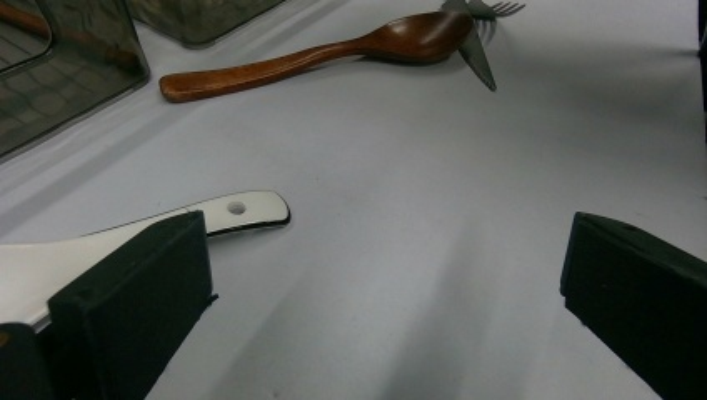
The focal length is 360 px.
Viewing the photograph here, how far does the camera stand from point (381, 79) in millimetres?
205

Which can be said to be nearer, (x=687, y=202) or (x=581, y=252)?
(x=581, y=252)

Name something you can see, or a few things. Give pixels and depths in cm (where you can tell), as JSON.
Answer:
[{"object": "white spoon", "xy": [237, 207], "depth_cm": 13.4}, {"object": "wooden spoon", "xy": [334, 54], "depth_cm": 19.9}, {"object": "fork", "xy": [492, 9]}]

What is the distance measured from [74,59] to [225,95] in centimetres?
6.1

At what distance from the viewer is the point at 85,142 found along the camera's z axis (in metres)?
0.154

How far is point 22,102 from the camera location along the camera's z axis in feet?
0.453

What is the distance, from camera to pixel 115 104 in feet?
0.556

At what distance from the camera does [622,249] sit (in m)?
0.065

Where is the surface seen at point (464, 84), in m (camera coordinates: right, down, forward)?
(0.066, -0.068, 0.212)

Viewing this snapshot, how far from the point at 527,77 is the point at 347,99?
0.394ft

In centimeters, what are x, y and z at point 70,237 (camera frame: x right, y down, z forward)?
(-10.0, 1.4, 12.7)

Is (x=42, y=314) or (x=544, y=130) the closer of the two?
(x=42, y=314)

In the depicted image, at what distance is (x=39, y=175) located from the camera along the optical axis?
141 millimetres

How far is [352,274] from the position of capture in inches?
5.20

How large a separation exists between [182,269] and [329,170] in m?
0.093

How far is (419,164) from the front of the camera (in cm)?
16.9

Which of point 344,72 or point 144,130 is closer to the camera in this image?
point 144,130
